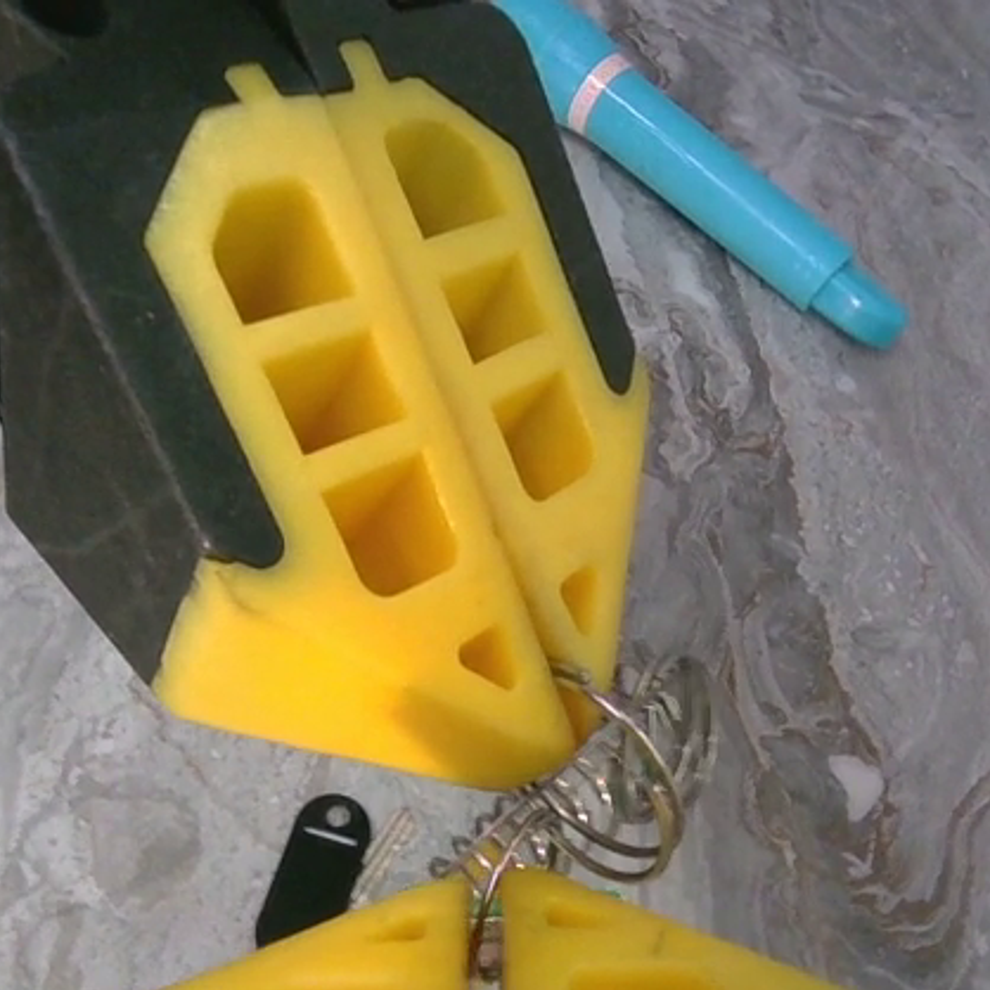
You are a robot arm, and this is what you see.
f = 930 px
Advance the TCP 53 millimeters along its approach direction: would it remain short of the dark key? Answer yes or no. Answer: yes
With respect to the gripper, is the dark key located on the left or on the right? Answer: left
